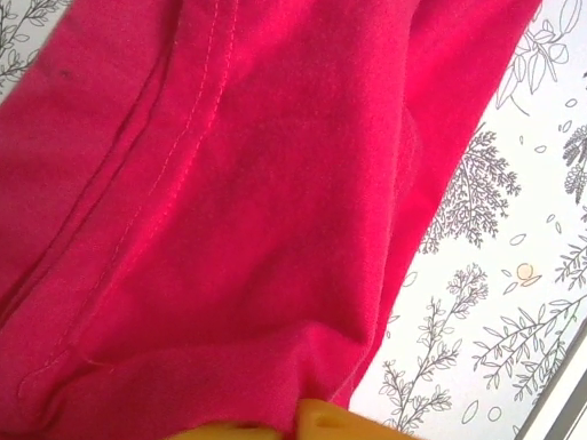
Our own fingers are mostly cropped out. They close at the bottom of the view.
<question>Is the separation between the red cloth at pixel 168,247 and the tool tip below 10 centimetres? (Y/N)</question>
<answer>Y.</answer>
